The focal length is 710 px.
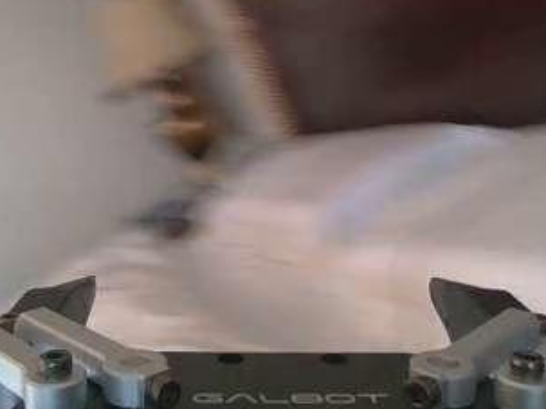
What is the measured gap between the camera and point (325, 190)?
4.169ft

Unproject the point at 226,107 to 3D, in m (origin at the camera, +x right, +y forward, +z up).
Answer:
(-0.183, 2.701, 0.379)

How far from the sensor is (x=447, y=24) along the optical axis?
124.4 cm

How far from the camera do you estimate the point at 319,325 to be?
38.71 inches

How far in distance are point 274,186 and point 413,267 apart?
72.3 cm

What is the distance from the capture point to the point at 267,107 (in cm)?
228.9

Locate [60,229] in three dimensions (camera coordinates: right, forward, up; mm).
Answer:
(-1078, 3549, -125)

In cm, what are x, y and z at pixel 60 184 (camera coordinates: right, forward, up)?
(-108.1, 353.7, 10.3)

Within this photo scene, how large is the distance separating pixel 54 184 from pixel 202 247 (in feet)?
6.826

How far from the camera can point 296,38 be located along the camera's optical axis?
1.794 m

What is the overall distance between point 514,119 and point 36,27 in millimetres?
2851

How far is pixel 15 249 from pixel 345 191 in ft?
8.756

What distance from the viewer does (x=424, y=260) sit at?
78.5 centimetres

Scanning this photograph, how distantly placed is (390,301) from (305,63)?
3.606ft

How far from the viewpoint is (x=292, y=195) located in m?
1.357

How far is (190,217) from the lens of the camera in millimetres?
1967

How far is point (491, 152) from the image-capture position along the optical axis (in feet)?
3.276

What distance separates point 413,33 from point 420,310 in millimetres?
707
